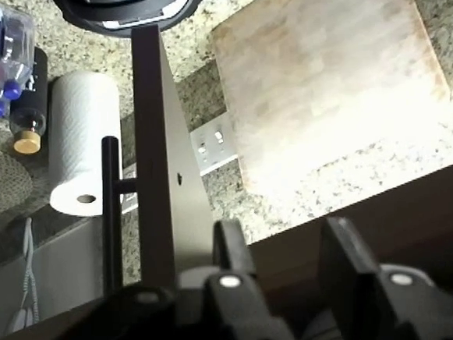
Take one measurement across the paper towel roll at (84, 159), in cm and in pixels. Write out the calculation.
Physical size ≈ 31.9 cm
Edge pixels: (84, 72), (84, 217)
Size in the image = 217 - 72 = 145 px
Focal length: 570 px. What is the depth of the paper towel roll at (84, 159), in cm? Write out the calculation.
Distance from the camera = focal length * physical size / size in the image = 570 * 31.9 / 145 = 125.4 cm
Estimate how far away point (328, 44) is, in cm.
99.6
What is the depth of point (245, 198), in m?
1.08
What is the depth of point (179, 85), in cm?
131.3
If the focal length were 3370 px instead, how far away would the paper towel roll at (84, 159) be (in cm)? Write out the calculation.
Distance from the camera = focal length * physical size / size in the image = 3370 * 31.9 / 145 = 741.4 cm
